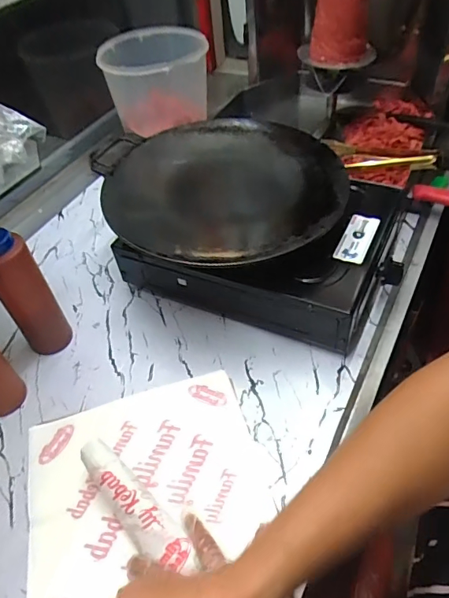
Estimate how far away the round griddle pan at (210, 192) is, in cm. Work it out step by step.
Endpoints: (100, 192), (349, 192)
Physical size: about 35.7 cm
Size in pixels = 349 - 100 = 249 px
Focal length: about 460 px
Distance = focal length * physical size / size in pixels = 460 * 35.7 / 249 = 66.0 cm
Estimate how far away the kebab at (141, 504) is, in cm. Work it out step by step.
Endpoints: (82, 447), (189, 572)
Physical size: about 17.2 cm
Size in pixels = sqrt((189 - 82)^2 + (572 - 447)^2) = 165 px
Distance = focal length * physical size / size in pixels = 460 * 17.2 / 165 = 48.0 cm
